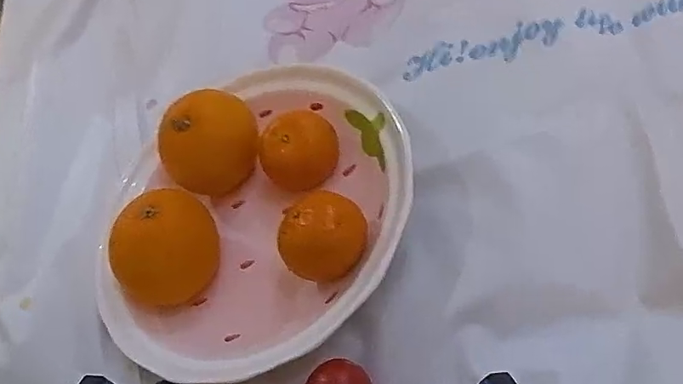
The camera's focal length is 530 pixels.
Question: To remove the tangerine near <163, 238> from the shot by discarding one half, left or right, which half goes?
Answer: left

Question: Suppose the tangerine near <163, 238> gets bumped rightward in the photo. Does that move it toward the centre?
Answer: yes

